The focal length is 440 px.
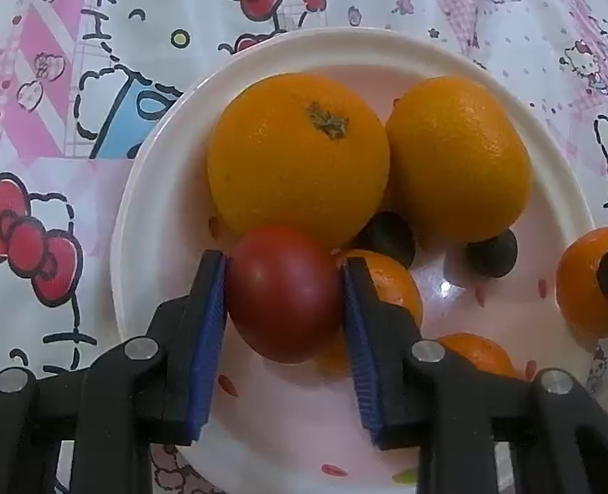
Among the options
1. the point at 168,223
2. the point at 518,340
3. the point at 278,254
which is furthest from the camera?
the point at 518,340

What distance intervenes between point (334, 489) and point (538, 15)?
273 mm

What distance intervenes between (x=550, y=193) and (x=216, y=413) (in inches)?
6.63

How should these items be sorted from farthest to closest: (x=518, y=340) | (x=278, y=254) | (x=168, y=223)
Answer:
(x=518, y=340) > (x=168, y=223) > (x=278, y=254)

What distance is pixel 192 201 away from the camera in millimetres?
147

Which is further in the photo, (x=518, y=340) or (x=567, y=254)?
(x=518, y=340)

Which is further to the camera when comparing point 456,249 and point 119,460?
point 456,249

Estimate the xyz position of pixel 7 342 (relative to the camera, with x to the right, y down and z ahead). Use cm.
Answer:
(-9.5, 3.7, 11.8)

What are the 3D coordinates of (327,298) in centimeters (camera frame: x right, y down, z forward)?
(0.6, 1.3, 11.2)

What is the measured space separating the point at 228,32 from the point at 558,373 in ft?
0.581

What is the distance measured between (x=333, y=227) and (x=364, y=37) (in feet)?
0.293

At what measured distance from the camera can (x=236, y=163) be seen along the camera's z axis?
0.421 feet

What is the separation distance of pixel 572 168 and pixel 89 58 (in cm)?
23.8

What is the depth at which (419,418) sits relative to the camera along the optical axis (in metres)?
0.073

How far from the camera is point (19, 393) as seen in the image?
65mm

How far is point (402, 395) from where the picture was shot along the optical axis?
0.078m

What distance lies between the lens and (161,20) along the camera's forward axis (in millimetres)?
166

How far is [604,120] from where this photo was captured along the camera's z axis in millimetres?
198

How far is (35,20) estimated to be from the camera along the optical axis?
0.143 m

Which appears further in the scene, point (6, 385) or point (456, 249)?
point (456, 249)

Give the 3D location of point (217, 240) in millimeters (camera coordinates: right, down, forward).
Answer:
(-31, -2, 155)

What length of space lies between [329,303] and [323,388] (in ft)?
0.192

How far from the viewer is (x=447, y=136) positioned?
0.136 m
